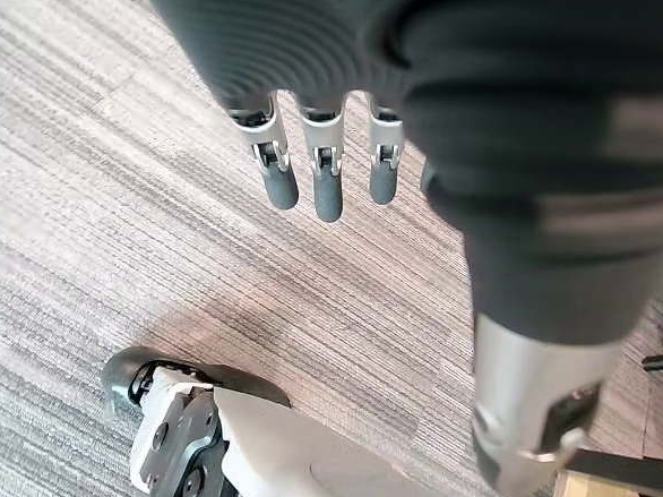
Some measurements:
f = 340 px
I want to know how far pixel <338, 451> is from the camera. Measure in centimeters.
10.4 cm, roughly.
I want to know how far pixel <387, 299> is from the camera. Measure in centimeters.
46.1 cm, roughly.
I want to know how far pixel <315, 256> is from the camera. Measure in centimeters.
45.0 cm, roughly.
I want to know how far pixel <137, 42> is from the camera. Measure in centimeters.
46.5 cm, roughly.
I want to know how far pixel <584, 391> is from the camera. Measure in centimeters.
6.2 cm, roughly.
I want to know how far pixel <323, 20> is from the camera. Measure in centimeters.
5.9 cm, roughly.
